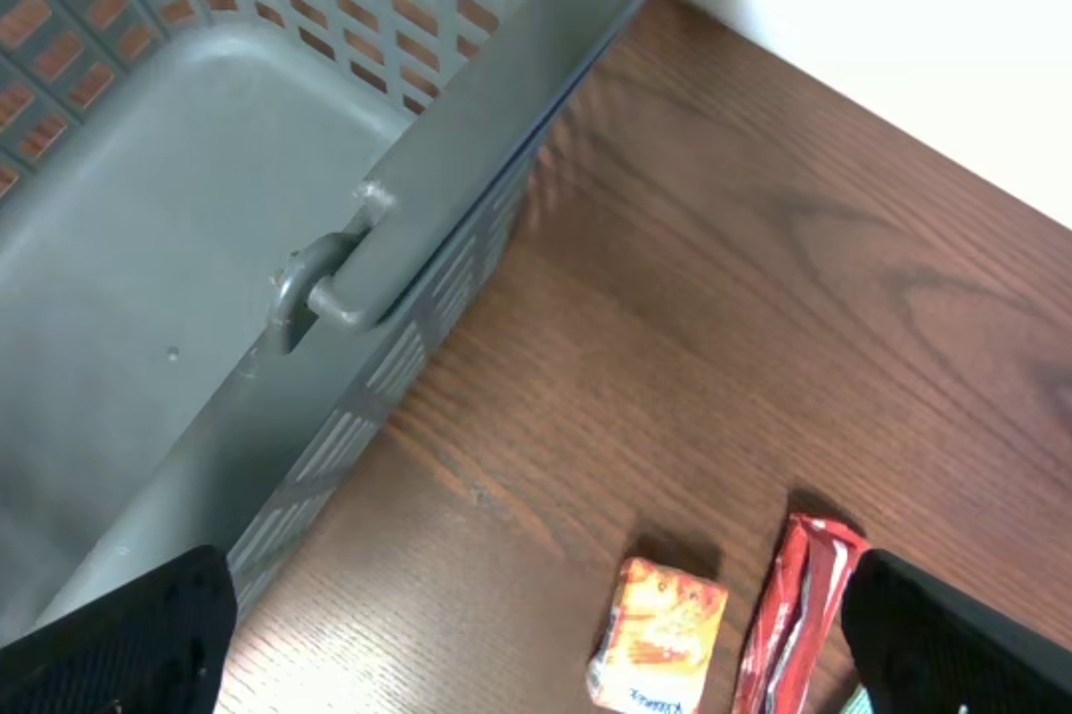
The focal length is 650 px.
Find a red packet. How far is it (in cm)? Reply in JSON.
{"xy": [822, 547], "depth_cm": 34.8}
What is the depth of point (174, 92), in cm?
34.6
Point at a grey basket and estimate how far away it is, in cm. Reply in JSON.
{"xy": [199, 237], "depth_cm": 33.4}
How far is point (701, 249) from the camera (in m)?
0.400
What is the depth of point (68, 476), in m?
0.306
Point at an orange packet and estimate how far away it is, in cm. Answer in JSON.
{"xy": [645, 675], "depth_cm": 32.0}
